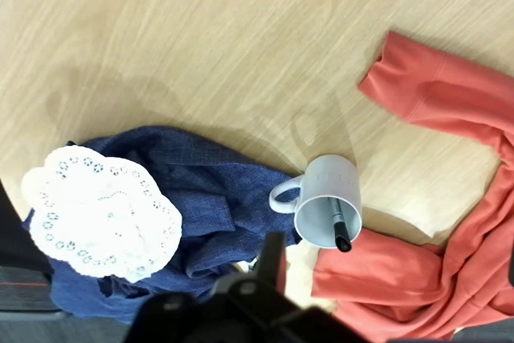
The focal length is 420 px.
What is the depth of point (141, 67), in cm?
56.5
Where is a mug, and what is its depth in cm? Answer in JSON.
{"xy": [330, 179], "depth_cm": 55.4}
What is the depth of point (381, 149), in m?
0.625
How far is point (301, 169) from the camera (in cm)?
64.8
